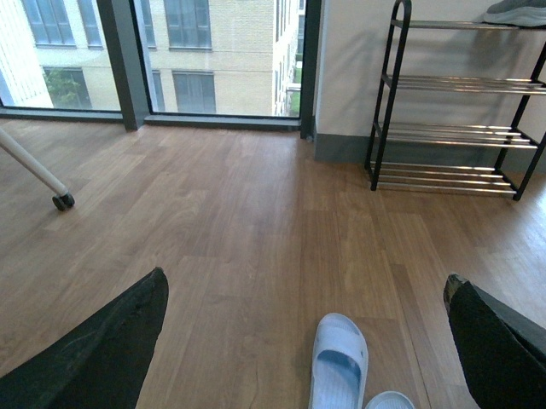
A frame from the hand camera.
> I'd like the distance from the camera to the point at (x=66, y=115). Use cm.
Close to 174.5 centimetres.
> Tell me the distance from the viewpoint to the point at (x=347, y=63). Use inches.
Maybe 47.3 inches.
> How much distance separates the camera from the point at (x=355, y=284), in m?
Roughly 0.780 metres from the viewpoint.
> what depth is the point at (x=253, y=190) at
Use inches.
Roughly 44.7 inches from the viewpoint.
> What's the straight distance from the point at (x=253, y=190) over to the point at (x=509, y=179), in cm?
My estimate is 91.4 centimetres.
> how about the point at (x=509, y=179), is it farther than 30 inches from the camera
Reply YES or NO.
YES
